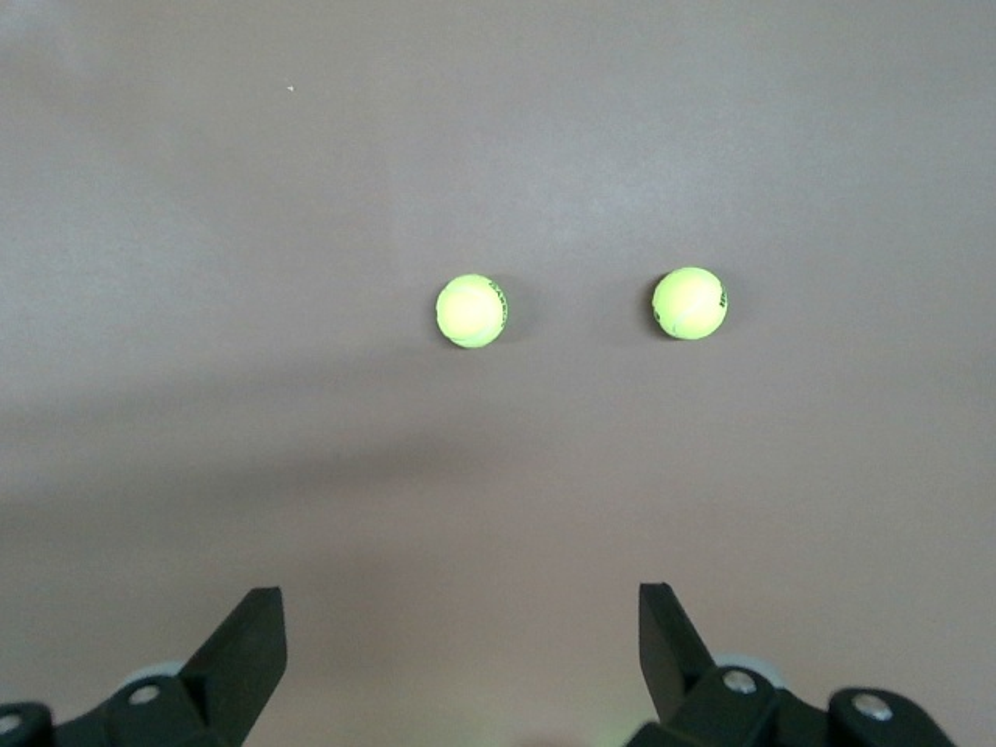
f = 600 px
Pointing the fingers straight at the yellow-green tennis ball @ (690, 296) calls for a shift of 19 cm to the right and 9 cm up.
Moving straight along its axis, the tool tip reaches the level of the yellow-green tennis ball @ (690, 296) after 39 cm.
